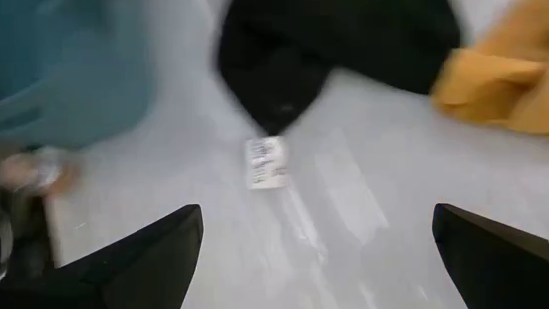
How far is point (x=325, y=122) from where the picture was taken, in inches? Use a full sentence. In camera coordinates, point (x=325, y=122) has a depth of 12.1 in.
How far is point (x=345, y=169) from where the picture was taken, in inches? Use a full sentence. In camera coordinates, point (x=345, y=169) has a depth of 11.4 in.
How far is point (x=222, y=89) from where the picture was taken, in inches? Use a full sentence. In camera coordinates, point (x=222, y=89) has a depth of 13.9 in.
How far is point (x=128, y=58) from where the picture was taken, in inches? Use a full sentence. In camera coordinates, point (x=128, y=58) has a depth of 13.1 in.
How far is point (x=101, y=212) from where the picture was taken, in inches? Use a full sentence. In camera coordinates, point (x=101, y=212) has a depth of 14.2 in.
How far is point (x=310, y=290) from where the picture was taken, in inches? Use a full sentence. In camera coordinates, point (x=310, y=290) has a depth of 10.7 in.
